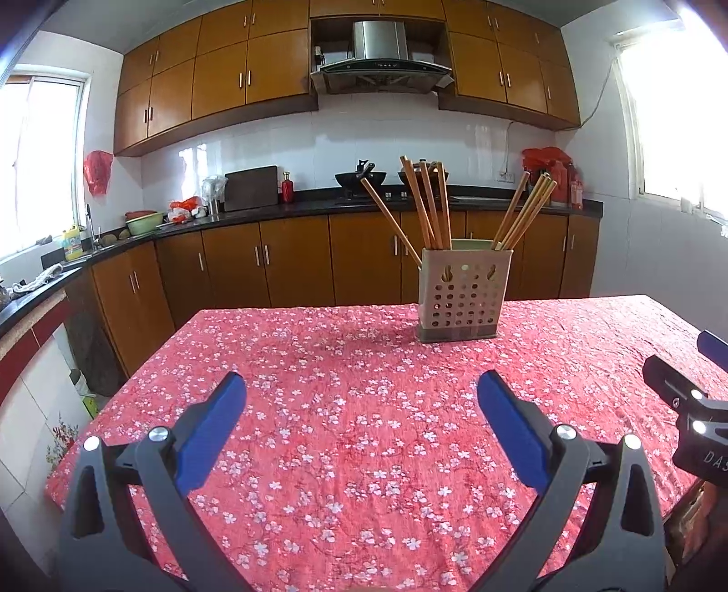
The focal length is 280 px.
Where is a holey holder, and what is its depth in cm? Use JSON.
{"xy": [463, 282], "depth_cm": 36.8}
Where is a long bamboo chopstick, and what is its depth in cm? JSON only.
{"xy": [405, 241], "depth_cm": 35.8}
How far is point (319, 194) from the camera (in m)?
1.857
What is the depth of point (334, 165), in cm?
180.5
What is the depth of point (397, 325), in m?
0.461
